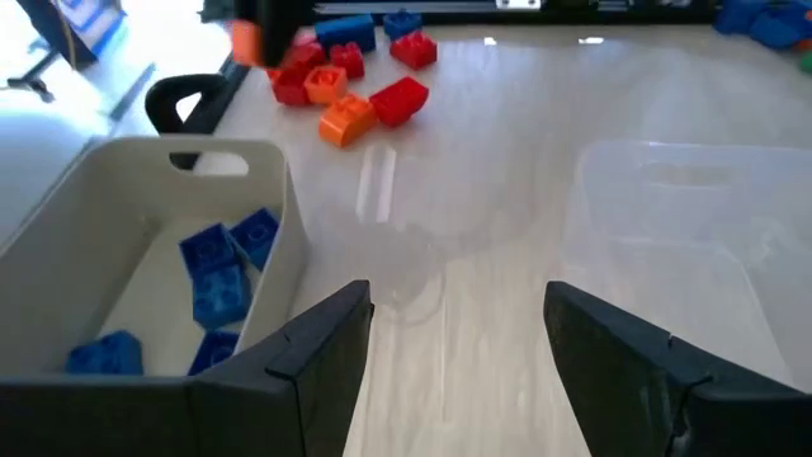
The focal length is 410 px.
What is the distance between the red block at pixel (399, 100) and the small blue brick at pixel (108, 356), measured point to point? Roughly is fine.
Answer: approx 29 cm
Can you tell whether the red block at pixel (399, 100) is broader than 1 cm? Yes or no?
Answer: yes
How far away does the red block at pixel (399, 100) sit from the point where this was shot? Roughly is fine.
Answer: 37 cm from the camera.
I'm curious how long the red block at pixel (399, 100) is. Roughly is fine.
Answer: close to 5 cm
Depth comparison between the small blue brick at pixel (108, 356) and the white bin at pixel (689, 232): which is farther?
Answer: The white bin.
